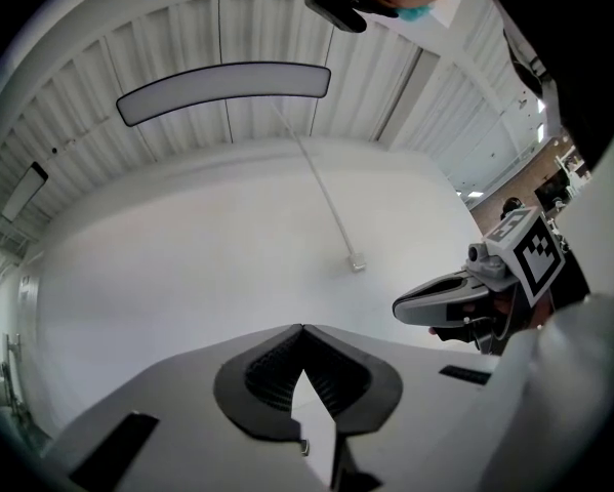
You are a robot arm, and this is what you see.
range the wall box seen at (358,260) to the white wall seen at (183,274):
890 mm
range the spot at (299,282) to the spot at (303,141):
1202 mm
range the spot at (324,189) to the spot at (404,327):
970 mm
range the spot at (372,174) to the spot at (216,276):
1333 mm
